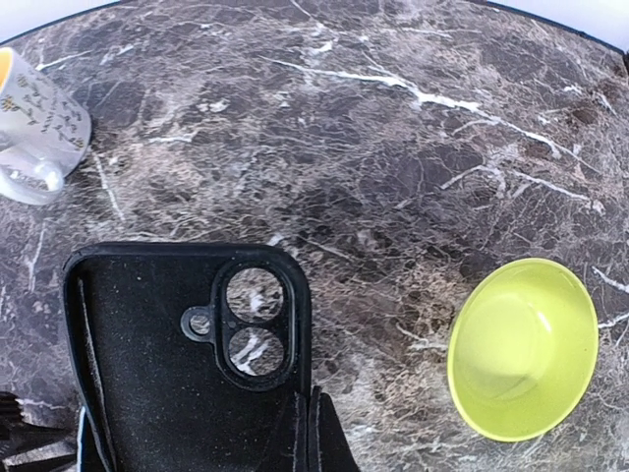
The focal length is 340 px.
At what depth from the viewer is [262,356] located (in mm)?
225

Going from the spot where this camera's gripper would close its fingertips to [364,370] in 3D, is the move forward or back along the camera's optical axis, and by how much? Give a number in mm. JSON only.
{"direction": "forward", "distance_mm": 123}

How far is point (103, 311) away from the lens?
0.09 m

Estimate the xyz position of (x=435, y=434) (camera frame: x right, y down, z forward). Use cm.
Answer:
(9.4, 14.2, 20.2)

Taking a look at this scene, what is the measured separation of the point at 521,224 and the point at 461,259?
0.199ft

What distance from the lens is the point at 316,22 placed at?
0.28 meters

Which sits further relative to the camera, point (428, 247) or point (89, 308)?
point (428, 247)

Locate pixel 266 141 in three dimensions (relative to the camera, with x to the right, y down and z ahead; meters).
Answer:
(-0.030, -0.075, 0.255)

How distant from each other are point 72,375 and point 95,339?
0.716 feet

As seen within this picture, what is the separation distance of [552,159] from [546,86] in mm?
83

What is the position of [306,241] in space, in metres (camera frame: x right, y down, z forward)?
(0.001, 0.003, 0.238)

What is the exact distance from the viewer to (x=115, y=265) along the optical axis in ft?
0.29

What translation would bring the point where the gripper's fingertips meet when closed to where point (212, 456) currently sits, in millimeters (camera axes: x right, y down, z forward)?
(-34, 29, 9)

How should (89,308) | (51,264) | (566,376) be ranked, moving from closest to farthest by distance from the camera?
(89,308) < (566,376) < (51,264)

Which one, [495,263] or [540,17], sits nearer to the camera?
[495,263]

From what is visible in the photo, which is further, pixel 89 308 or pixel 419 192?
pixel 419 192

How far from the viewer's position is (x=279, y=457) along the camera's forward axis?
0.202 feet

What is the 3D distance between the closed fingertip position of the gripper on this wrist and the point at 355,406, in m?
0.14

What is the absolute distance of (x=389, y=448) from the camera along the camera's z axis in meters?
0.20

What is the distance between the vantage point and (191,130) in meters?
0.26

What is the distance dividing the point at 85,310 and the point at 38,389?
0.885ft

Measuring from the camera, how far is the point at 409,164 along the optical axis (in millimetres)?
241

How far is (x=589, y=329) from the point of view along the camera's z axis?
15.9 centimetres

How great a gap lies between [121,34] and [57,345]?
0.34 meters

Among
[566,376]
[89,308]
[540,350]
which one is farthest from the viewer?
[540,350]

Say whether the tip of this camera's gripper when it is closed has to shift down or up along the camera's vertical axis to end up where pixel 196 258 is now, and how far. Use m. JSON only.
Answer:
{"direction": "up", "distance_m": 0.046}

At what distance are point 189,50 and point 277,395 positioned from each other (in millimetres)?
315
